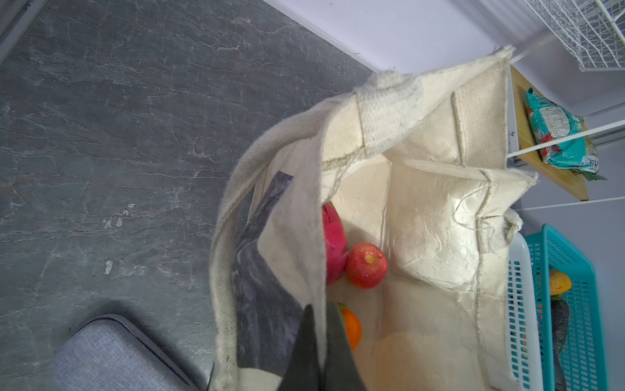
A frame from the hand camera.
The z-distance from the camera to pixel x=560, y=253 is 572 mm.
The camera sees pixel x=136, y=219 at a depth of 271 mm.
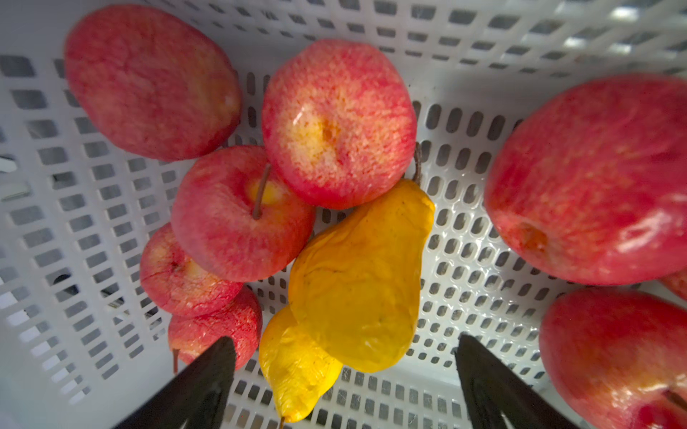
The z-distance from the camera to pixel x=173, y=372 is 173 mm.
The camera sees pixel x=413, y=59 at a depth of 98 mm.
